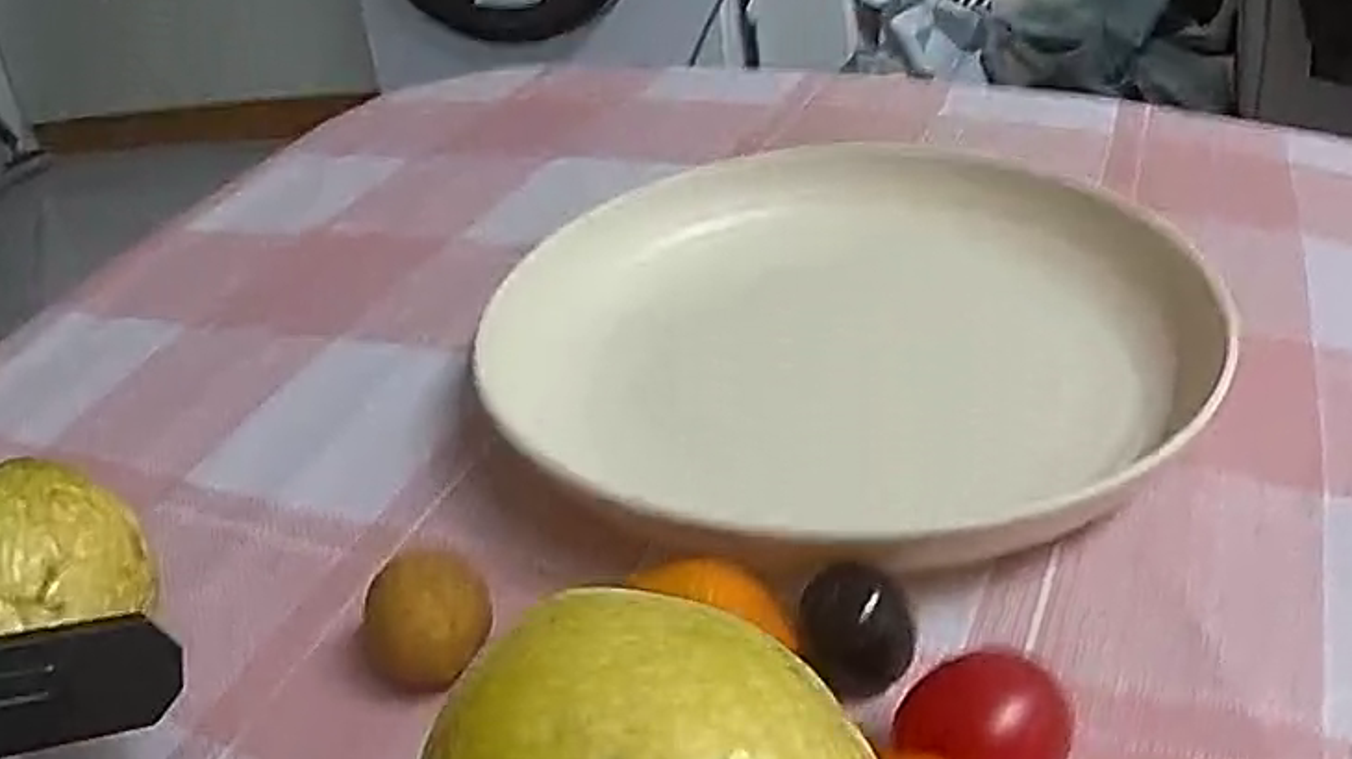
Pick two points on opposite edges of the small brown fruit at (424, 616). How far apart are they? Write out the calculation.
Actual size ≈ 3.3 cm
Edge pixels: (375, 675), (472, 561)
Size in pixels = √((472 − 375)² + (675 − 561)²) = 150 px
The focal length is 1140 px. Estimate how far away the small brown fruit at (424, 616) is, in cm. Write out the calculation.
Depth = focal length × actual size / size in pixels = 1140 × 3.3 / 150 = 25.1 cm
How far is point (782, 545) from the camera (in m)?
0.238
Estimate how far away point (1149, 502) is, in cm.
26.1
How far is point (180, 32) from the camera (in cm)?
206.9
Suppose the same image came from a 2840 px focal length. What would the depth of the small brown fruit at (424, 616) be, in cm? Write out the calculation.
Depth = focal length × actual size / size in pixels = 2840 × 3.3 / 150 = 62.5 cm
